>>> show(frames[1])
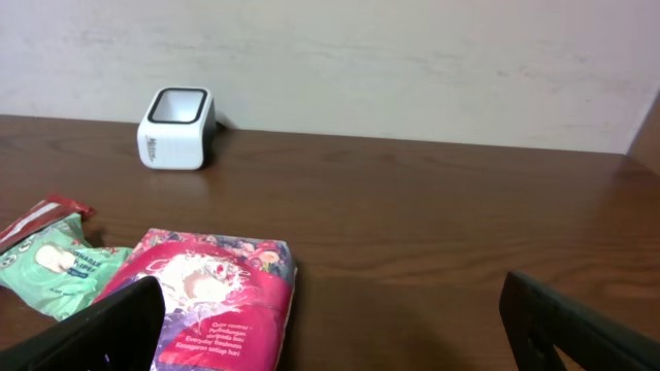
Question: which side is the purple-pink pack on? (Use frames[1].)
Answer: Left

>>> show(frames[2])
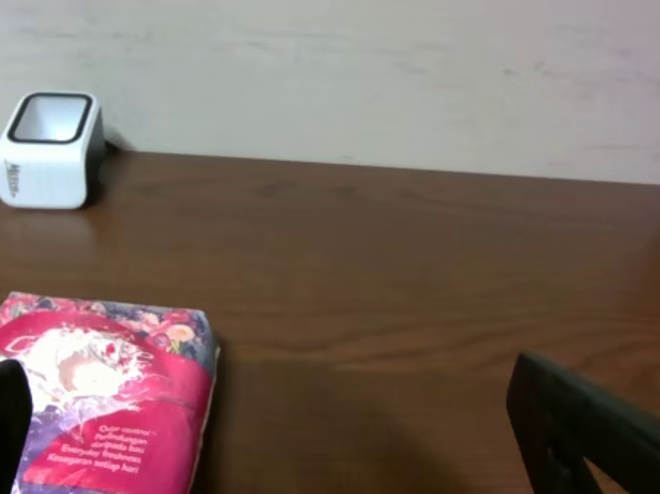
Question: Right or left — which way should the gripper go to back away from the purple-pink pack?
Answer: Right

